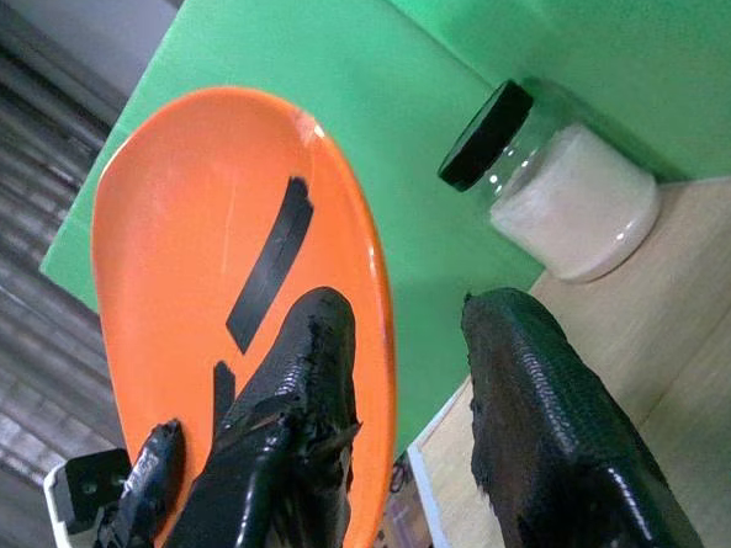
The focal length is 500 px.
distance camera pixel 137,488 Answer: 10.2 inches
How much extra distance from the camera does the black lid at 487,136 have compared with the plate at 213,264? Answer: 6.4 inches
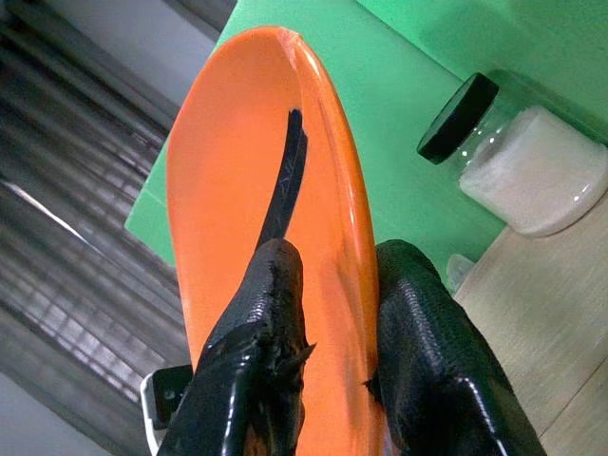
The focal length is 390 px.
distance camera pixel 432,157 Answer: 16.2 inches
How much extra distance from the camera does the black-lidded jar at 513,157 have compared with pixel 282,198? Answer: 9.0 inches
